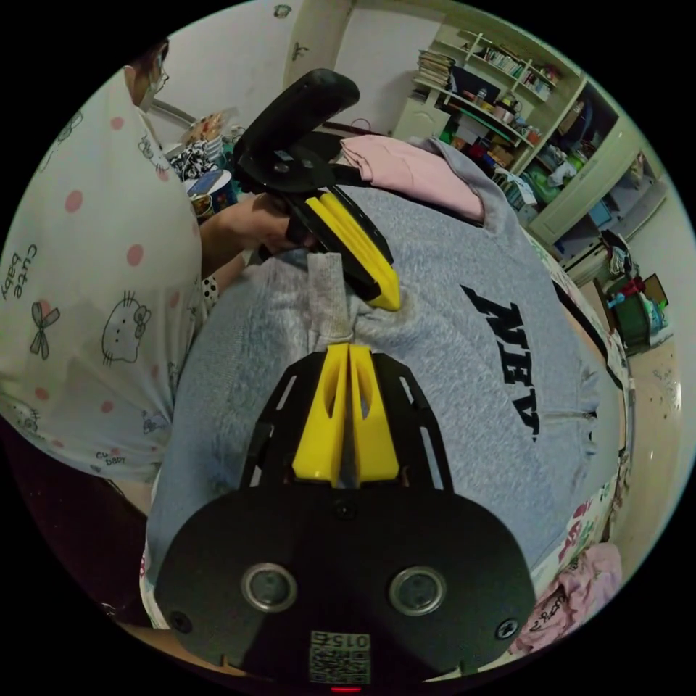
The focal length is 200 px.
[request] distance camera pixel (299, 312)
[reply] 0.267 m, roughly.
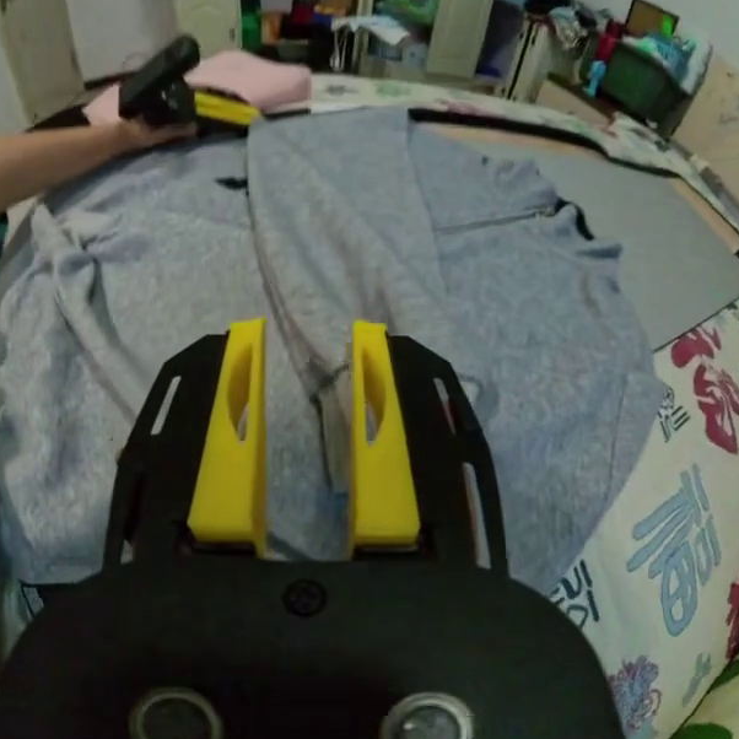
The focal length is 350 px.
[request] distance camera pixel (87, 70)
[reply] 1.970 m, roughly.
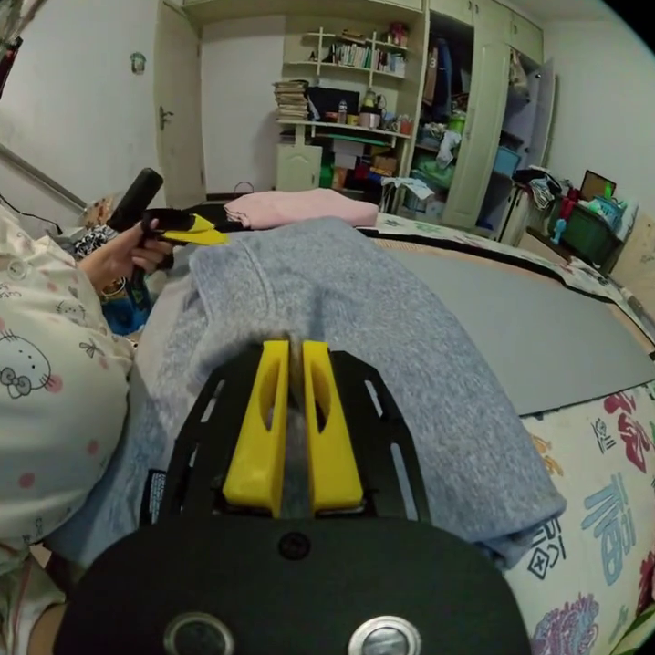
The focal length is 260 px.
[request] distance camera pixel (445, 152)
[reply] 2.847 m, roughly.
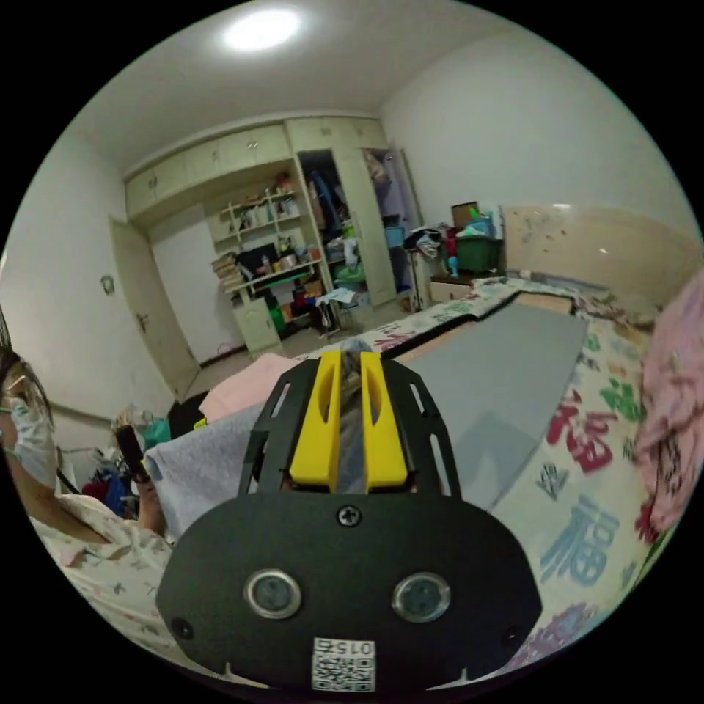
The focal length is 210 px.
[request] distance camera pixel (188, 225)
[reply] 2.679 m, roughly.
